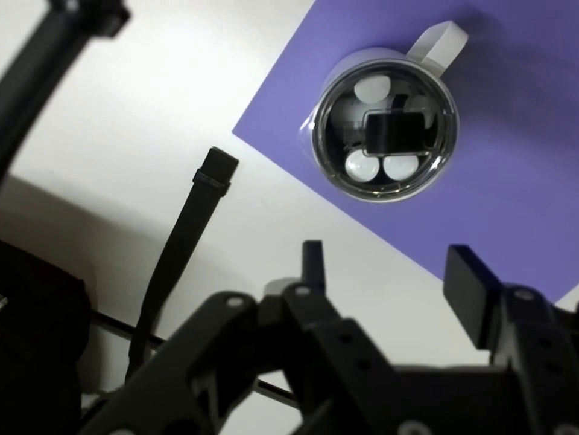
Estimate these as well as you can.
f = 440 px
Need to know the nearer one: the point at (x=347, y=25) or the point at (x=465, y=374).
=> point at (x=465, y=374)
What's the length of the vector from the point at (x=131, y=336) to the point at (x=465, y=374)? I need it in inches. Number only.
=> 17.6
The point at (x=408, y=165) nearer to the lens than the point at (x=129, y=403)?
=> Nope
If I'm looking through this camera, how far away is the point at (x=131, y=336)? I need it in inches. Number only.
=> 18.9
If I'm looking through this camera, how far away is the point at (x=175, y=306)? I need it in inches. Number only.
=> 18.0
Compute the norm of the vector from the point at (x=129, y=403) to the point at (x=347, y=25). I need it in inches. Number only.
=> 12.2
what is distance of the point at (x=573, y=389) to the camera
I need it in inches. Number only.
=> 3.1
